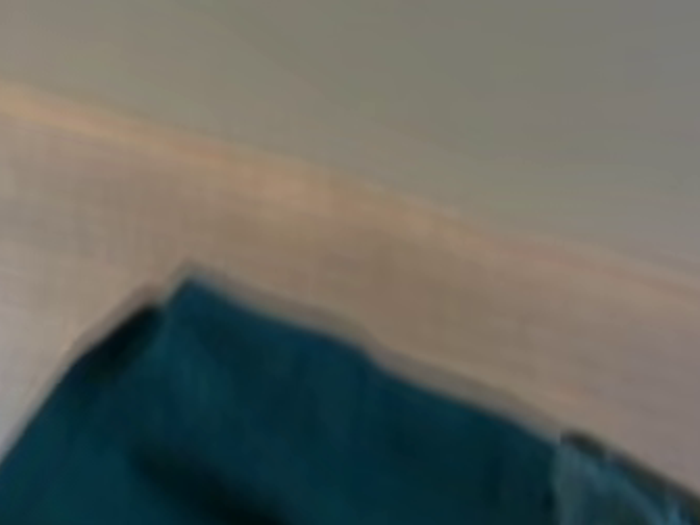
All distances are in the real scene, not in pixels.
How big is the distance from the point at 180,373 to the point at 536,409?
176mm

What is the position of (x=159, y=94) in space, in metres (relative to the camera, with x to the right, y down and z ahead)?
(-0.106, -0.093, 0.361)

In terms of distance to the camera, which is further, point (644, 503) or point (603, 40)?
point (603, 40)

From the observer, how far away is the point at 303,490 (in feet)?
0.934

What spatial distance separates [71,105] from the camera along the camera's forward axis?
0.371m

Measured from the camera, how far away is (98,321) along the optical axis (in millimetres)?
300

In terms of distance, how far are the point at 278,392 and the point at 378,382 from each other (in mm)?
50

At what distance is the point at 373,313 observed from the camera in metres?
0.359

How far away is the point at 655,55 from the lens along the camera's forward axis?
0.327 m

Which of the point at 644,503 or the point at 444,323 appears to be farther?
the point at 444,323

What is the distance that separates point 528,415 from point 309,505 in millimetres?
125

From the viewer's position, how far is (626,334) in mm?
411

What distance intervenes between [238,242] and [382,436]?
0.402ft

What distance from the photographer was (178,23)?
1.071 ft

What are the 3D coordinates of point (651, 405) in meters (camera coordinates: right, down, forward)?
(0.151, 0.072, 0.383)

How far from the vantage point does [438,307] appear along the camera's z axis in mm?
376

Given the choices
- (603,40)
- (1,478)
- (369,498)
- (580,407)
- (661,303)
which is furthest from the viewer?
(661,303)

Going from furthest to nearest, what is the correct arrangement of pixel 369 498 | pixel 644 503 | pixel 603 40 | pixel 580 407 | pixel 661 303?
1. pixel 661 303
2. pixel 580 407
3. pixel 603 40
4. pixel 369 498
5. pixel 644 503

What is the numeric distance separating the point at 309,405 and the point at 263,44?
177 mm

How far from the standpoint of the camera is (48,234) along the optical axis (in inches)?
12.57

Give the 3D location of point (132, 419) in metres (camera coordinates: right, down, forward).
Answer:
(-0.091, 0.066, 0.276)

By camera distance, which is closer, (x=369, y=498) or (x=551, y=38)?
(x=369, y=498)

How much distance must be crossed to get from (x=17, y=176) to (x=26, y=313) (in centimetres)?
8.8
